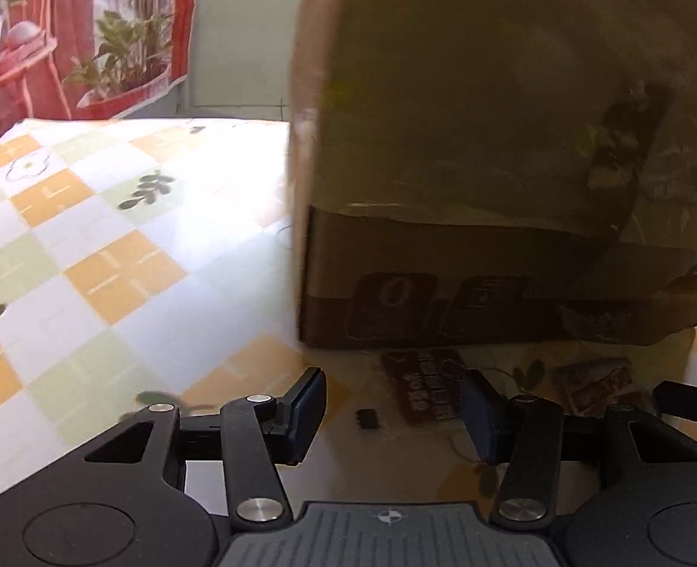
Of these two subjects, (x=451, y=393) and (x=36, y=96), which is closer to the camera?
(x=451, y=393)

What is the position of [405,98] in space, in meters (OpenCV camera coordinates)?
(0.016, -0.054, 0.122)

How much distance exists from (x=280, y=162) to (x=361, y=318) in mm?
177

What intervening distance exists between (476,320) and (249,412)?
13.7 centimetres

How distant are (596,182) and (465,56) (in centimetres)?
7.5

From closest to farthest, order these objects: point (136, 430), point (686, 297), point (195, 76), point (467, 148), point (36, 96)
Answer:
point (136, 430), point (467, 148), point (686, 297), point (36, 96), point (195, 76)

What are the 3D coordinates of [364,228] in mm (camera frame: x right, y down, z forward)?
(6, -20, 158)

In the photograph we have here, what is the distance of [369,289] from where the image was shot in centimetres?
18.1

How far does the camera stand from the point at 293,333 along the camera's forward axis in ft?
0.709

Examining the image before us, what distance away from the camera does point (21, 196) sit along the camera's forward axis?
0.257 meters

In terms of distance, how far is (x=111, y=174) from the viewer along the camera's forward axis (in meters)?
0.287

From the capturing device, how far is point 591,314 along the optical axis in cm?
21.5

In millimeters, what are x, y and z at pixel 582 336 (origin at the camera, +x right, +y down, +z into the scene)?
(135, 31, 231)

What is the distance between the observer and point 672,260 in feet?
0.620

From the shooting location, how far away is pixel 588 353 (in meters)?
0.229

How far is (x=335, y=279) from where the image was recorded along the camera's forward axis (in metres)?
0.176

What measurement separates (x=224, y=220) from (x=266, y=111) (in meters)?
1.380

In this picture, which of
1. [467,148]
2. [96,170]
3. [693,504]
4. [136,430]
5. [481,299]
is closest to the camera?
[693,504]

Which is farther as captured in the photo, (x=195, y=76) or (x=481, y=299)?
(x=195, y=76)

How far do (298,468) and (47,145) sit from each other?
1.115ft

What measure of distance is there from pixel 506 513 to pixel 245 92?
1655 mm

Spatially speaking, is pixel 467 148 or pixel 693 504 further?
pixel 467 148

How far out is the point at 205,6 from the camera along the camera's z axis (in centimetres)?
122.4
